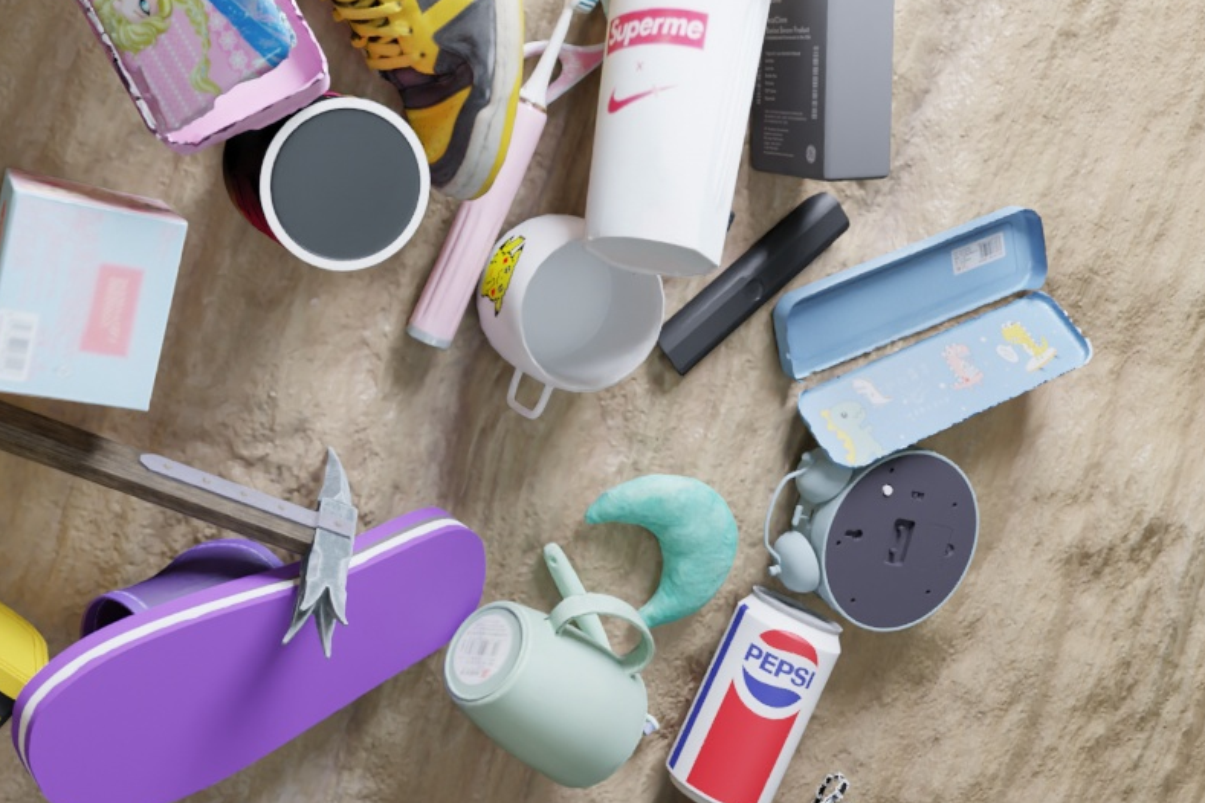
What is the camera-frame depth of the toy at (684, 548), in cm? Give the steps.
Opposite edges: (624, 481), (698, 610)
Physical span across the view ≈ 9.2 cm
Apparent span = √((698 − 624)² + (610 − 481)²) = 149 px
Focal length ≈ 1400 px
Distance from the camera = focal length × physical span ÷ apparent span = 1400 × 9.2 ÷ 149 = 86.4 cm
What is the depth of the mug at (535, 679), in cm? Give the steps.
Opposite edges: (446, 690), (646, 690)
Physical span across the view ≈ 11.5 cm
Apparent span = 646 − 446 = 200 px
Distance from the camera = focal length × physical span ÷ apparent span = 1400 × 11.5 ÷ 200 = 80.5 cm
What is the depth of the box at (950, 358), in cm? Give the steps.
Opposite edges: (798, 414), (1063, 310)
Physical span across the view ≈ 18.5 cm
Apparent span = √((1063 − 798)² + (414 − 310)²) = 285 px
Distance from the camera = focal length × physical span ÷ apparent span = 1400 × 18.5 ÷ 285 = 90.9 cm
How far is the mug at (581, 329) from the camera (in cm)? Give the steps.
Opposite edges: (538, 216), (536, 417)
Physical span across the view ≈ 11.3 cm
Apparent span = √((538 − 536)² + (417 − 216)²) = 201 px
Distance from the camera = focal length × physical span ÷ apparent span = 1400 × 11.3 ÷ 201 = 78.7 cm
